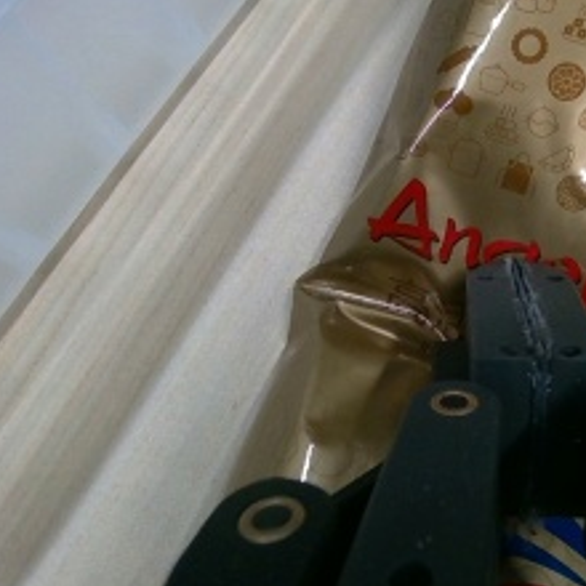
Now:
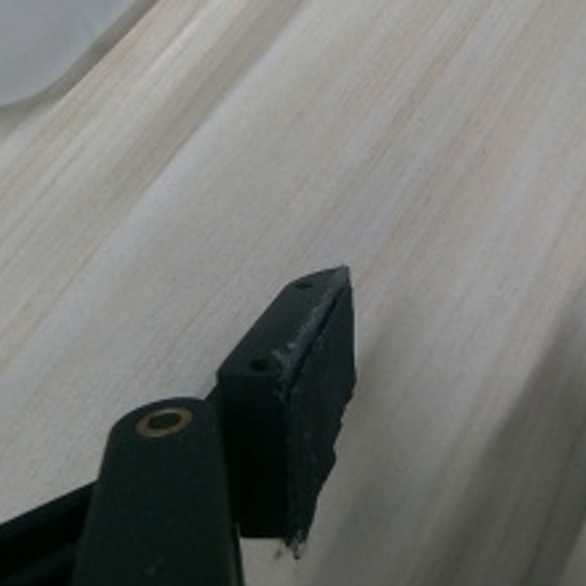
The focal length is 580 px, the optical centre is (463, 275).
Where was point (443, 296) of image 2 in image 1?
out of view
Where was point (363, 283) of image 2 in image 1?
out of view
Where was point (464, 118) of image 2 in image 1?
hidden
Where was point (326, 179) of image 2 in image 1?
out of view
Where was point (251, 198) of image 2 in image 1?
out of view
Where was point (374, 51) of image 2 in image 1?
[240, 454]
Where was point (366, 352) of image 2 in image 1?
out of view
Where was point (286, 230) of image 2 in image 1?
out of view
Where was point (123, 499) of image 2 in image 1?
on the gripper
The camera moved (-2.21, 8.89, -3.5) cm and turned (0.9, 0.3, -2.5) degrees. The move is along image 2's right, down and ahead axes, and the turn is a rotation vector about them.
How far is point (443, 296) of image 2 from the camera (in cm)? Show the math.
In image 1: out of view, so can't triangulate
Depth ≈ 12.5 cm
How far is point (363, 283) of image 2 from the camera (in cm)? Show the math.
In image 1: out of view, so can't triangulate
Depth ≈ 12.4 cm
